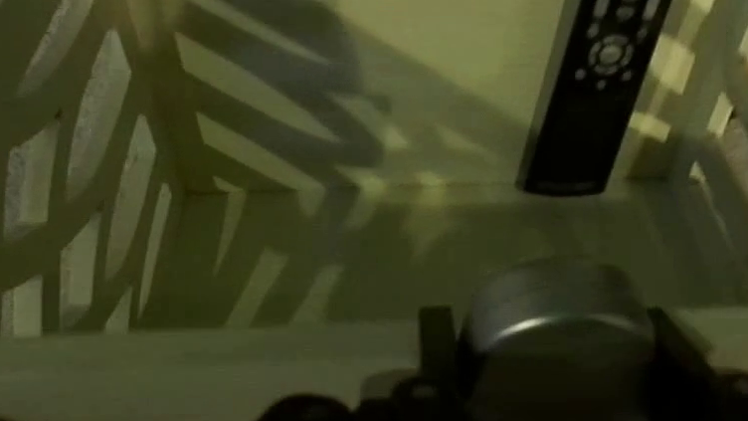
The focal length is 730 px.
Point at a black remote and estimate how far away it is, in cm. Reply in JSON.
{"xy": [618, 12], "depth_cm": 42.9}
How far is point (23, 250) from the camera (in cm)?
30.6
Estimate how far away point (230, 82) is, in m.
0.483
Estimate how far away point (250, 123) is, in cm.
51.1
